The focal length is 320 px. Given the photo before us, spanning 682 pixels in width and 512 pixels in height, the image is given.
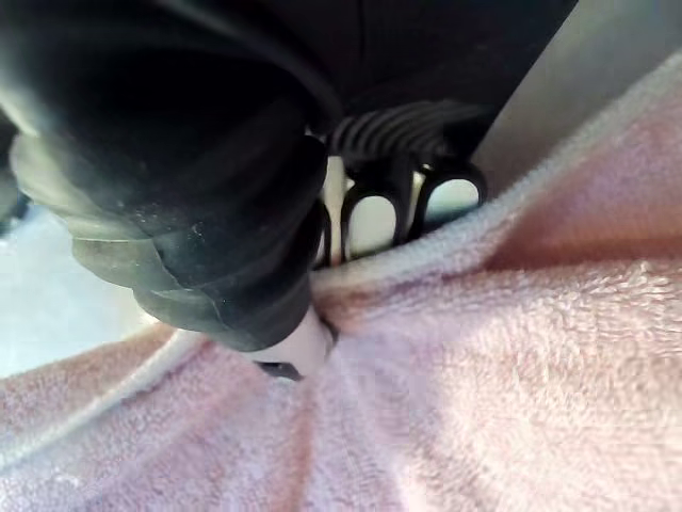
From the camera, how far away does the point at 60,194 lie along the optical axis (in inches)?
1.79

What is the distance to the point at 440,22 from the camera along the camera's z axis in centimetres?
5.3

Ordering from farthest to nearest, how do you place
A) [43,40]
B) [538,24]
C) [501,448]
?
1. [501,448]
2. [538,24]
3. [43,40]

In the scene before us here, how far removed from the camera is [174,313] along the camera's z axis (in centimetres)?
6.2

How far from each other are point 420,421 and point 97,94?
11.0 cm

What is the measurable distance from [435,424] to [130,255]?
9.5cm

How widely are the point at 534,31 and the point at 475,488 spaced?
0.375 ft

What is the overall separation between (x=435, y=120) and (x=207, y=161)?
0.172 ft

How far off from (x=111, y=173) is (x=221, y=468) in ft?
0.346

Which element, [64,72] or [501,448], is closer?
[64,72]

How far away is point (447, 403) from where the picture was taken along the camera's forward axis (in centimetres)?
9.9

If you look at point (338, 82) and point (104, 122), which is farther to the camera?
point (338, 82)

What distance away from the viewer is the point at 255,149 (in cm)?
5.3

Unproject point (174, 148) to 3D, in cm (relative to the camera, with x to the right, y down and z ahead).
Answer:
(-2.2, -1.7, 4.5)

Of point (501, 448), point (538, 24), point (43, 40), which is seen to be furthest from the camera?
point (501, 448)

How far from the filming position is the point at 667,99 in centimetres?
8.8

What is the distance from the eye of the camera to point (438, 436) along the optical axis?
10.1 centimetres

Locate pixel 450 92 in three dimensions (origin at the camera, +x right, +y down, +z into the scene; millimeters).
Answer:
(25, -38, 70)

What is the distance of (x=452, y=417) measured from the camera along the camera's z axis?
9.8 cm

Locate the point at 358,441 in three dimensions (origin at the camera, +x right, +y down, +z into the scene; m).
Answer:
(0.009, 0.058, 0.109)

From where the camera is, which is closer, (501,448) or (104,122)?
(104,122)

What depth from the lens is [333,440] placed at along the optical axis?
0.112 meters
